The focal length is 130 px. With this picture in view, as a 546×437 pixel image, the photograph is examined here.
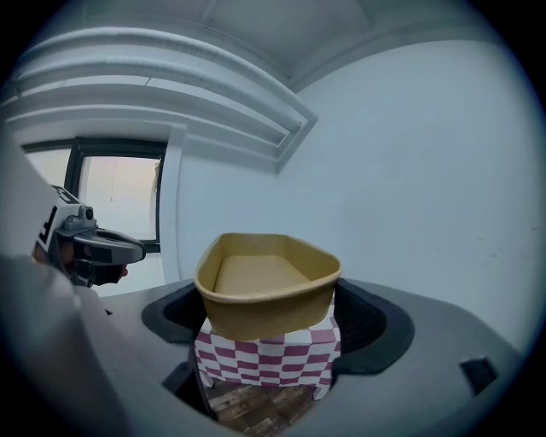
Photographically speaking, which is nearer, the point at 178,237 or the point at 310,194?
the point at 178,237

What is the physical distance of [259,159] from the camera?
1.223 metres

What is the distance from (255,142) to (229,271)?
1.321m

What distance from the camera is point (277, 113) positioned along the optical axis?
0.930m

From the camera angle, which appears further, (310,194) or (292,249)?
(310,194)

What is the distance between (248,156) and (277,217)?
66.9 centimetres

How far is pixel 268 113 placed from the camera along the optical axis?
0.923 meters

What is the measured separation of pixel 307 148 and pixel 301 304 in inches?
47.88

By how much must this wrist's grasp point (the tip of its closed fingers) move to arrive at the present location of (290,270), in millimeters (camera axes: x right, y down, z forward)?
(30, 18, 52)

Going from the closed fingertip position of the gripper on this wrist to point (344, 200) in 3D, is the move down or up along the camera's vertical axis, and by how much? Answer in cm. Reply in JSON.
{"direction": "up", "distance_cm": 16.4}

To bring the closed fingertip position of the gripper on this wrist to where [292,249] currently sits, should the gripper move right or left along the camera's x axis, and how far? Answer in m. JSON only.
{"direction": "right", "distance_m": 0.034}

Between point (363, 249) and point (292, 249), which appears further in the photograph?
point (363, 249)

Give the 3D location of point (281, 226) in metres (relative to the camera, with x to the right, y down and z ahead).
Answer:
(0.093, 0.107, 1.299)

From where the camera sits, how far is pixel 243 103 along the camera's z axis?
791 mm

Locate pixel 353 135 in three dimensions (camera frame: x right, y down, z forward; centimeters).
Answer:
(58.0, -58.0, 74.7)

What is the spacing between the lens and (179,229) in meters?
0.786

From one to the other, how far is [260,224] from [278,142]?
3.075 feet

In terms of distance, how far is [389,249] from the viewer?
59.8 cm

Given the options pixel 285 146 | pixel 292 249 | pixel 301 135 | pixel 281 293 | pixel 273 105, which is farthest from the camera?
pixel 285 146

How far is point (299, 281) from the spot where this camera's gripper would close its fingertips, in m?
0.056

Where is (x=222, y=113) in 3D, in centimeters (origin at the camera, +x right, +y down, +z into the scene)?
(-43.5, -88.1, 89.8)

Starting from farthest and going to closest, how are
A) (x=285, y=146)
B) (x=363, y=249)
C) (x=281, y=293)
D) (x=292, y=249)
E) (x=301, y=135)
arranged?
(x=285, y=146)
(x=301, y=135)
(x=363, y=249)
(x=292, y=249)
(x=281, y=293)

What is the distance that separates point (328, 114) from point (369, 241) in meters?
1.046

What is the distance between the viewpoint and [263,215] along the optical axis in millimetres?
1248

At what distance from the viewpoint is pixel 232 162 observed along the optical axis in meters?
1.040

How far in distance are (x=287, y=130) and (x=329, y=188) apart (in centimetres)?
74.5

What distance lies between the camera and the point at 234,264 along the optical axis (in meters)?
0.165
